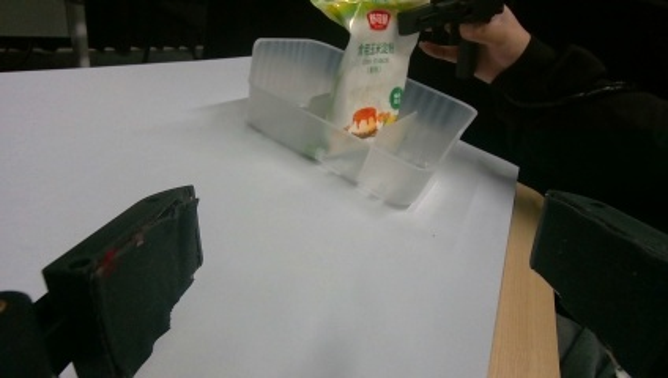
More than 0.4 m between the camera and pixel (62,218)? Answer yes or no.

no

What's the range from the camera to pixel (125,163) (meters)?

roughly 0.279 m

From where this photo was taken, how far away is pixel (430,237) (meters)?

roughly 0.317 m

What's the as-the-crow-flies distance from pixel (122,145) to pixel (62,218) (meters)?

roughly 0.098 m

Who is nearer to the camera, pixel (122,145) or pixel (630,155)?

pixel (122,145)

